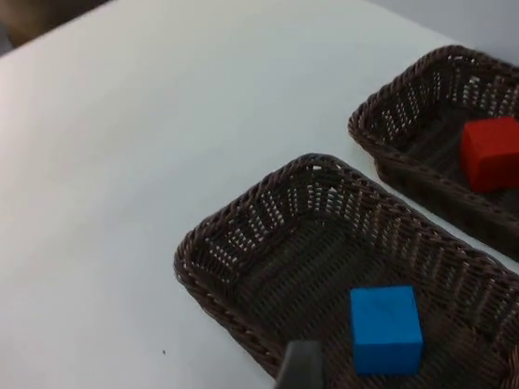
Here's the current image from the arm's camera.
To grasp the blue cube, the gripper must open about 5.1 centimeters.
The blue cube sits 42.8 centimeters from the camera.
